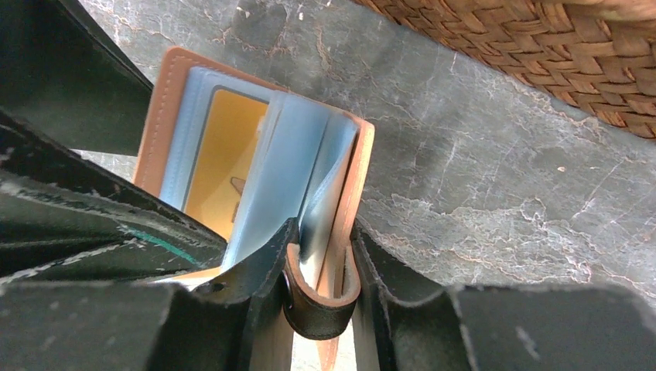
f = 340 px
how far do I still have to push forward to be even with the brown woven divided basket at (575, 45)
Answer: 1.4 cm
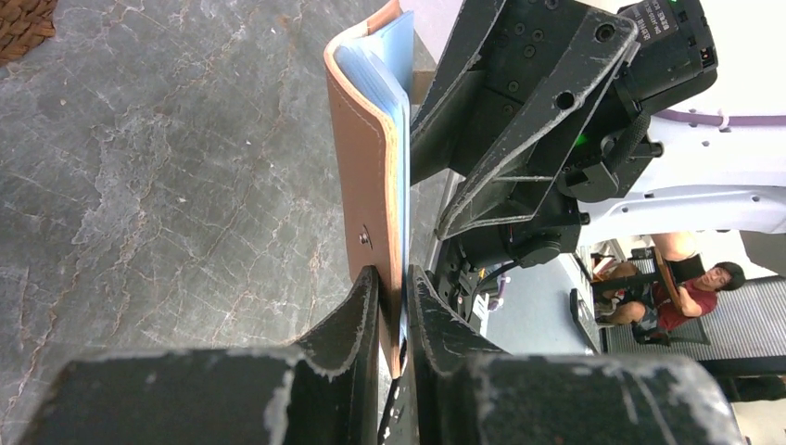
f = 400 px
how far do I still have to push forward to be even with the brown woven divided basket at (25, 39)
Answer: 11.1 cm
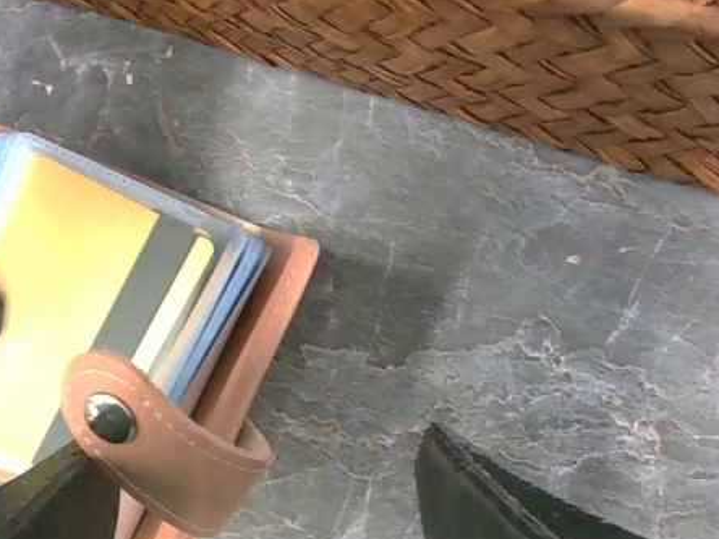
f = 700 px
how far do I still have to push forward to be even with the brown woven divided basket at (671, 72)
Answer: 3.3 cm
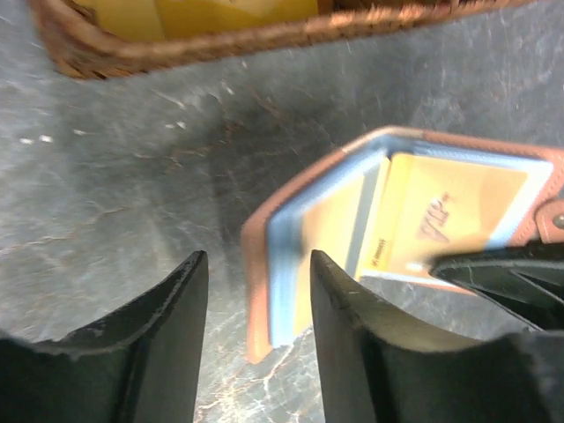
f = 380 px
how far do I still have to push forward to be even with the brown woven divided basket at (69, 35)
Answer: 1.4 cm
